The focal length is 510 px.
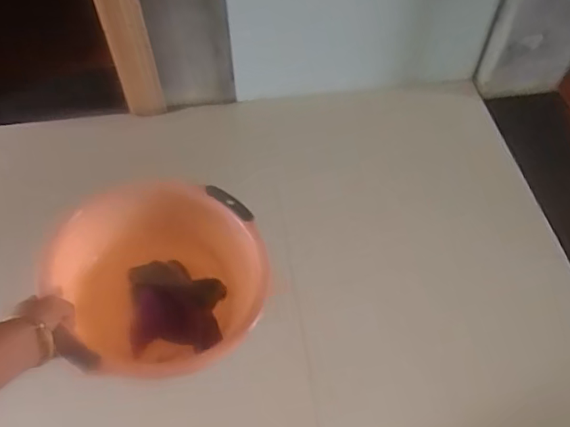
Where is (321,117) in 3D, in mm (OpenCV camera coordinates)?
(143, -378, 2012)

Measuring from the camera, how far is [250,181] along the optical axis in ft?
6.96

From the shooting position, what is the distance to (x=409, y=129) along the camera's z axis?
81.61 inches

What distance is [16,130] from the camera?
1.90m

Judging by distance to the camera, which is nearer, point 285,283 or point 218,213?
point 218,213

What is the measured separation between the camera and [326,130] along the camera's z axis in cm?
203.5

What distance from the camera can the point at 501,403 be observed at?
4.649ft

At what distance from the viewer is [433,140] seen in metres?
2.08

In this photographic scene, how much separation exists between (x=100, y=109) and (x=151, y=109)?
0.20 m

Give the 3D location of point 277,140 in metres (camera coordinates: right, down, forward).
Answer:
(-0.030, -0.291, 2.036)

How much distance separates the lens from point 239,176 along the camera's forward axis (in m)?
2.13

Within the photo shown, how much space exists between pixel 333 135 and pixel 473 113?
1.812 ft

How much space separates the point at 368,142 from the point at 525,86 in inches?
25.46

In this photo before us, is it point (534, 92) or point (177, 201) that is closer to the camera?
point (177, 201)

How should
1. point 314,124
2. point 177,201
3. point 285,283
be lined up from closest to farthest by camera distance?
point 177,201, point 285,283, point 314,124

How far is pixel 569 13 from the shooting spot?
1781 mm

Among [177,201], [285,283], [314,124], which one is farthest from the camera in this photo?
[314,124]

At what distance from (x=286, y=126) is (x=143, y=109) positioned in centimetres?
57.9

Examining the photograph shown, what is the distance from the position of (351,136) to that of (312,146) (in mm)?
167

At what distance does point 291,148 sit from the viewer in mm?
2061

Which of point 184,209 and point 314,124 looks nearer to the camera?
point 184,209

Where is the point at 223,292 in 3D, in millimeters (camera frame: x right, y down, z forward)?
(-87, 111, 717)

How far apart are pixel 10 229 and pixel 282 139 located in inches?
46.60
